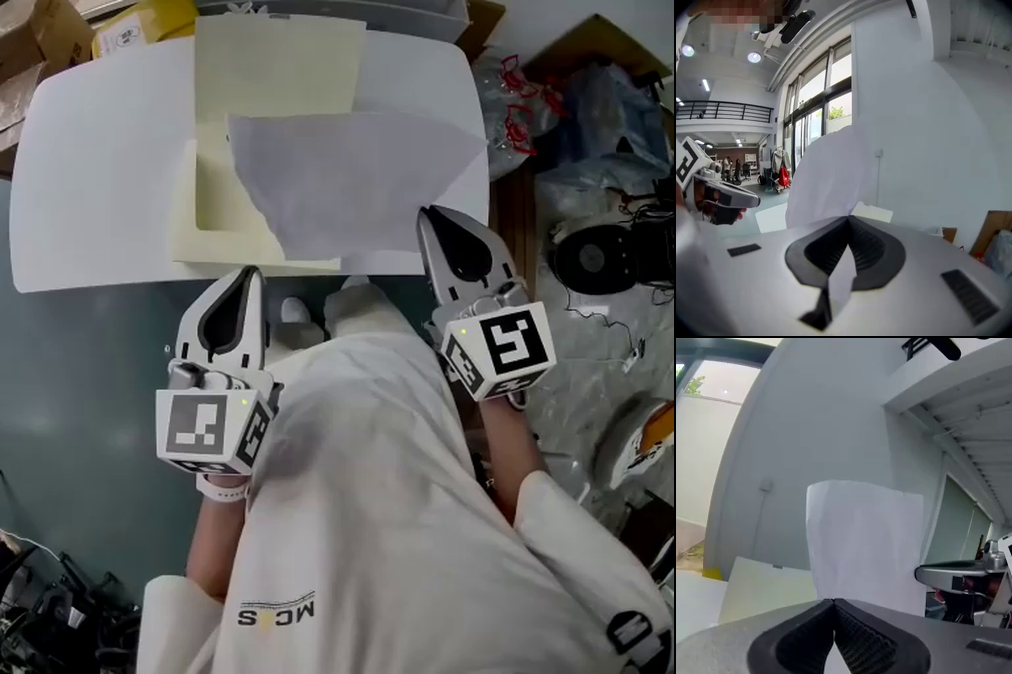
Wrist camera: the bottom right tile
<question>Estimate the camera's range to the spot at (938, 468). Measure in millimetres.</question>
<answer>The depth is 1903 millimetres.</answer>
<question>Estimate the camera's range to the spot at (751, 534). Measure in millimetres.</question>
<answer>The depth is 1011 millimetres.</answer>
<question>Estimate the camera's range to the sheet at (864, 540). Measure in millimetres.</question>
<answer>The depth is 189 millimetres.</answer>
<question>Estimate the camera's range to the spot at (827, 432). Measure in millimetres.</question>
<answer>The depth is 1254 millimetres.</answer>
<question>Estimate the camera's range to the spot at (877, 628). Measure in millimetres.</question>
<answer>The depth is 58 millimetres.</answer>
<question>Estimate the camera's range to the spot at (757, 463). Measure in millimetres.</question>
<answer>The depth is 1028 millimetres.</answer>
